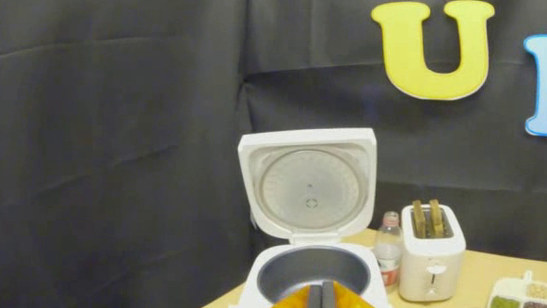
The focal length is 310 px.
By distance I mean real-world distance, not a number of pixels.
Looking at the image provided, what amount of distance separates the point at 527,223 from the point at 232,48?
1.246 metres

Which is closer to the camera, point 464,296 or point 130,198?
point 464,296

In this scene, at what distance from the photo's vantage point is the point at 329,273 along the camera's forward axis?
600 millimetres

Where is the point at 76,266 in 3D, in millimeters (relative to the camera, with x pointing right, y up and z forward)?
(-612, -369, 704)

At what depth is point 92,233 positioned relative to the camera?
758 millimetres

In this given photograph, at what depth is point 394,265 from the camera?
1.939 feet

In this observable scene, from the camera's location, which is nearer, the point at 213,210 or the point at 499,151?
the point at 499,151

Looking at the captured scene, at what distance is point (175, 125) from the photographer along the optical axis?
3.168ft

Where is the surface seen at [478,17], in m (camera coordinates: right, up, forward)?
(0.541, 0.436, 0.598)

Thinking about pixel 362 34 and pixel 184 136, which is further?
pixel 184 136

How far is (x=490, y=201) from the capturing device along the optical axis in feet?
2.267

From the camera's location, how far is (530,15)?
0.494 meters

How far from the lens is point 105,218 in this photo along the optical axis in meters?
0.794

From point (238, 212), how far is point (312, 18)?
882 mm

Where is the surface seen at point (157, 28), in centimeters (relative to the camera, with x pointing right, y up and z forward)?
(-40.3, 46.8, 87.5)

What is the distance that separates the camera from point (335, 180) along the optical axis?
0.568 meters

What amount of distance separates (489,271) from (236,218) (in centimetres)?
92.0

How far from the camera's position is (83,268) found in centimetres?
71.9

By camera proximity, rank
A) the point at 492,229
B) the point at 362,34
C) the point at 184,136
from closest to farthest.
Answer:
the point at 492,229 → the point at 362,34 → the point at 184,136

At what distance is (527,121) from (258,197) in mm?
730

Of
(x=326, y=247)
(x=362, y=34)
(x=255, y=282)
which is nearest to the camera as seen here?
(x=255, y=282)

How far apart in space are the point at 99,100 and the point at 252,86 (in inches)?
24.34

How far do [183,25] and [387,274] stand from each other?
1.068 m
